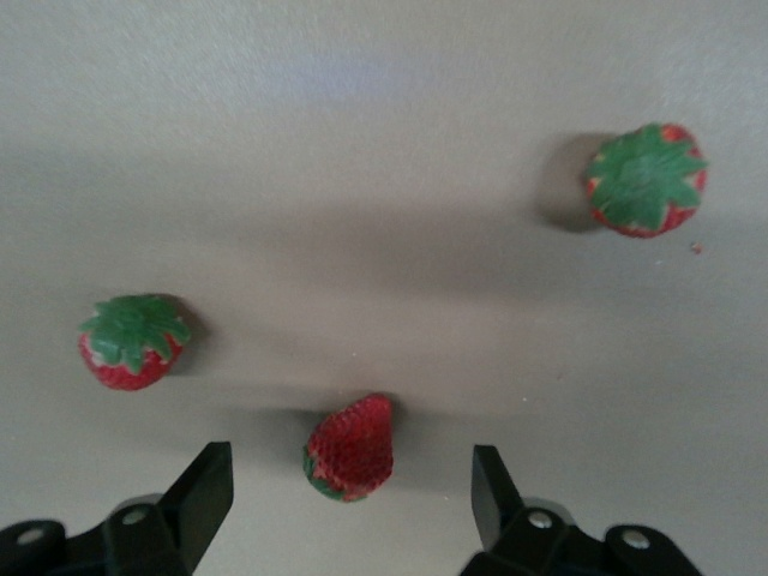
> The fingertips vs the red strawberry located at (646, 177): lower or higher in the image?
lower
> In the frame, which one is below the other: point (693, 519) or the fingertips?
point (693, 519)
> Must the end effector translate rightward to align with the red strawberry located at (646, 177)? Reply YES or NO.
YES
